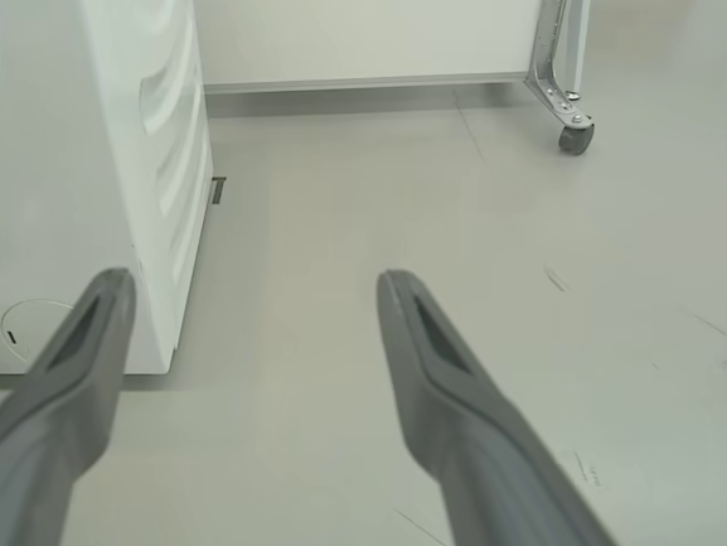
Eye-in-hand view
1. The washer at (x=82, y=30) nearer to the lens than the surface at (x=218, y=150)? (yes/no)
Yes
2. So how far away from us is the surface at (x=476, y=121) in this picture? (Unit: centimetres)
117.4 centimetres
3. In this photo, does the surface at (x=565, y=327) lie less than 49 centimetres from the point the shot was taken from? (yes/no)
No
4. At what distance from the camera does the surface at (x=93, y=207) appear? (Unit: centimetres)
48.4 centimetres
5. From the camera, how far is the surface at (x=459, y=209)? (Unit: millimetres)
945 millimetres
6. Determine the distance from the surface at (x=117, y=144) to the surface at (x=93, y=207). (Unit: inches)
2.4 inches
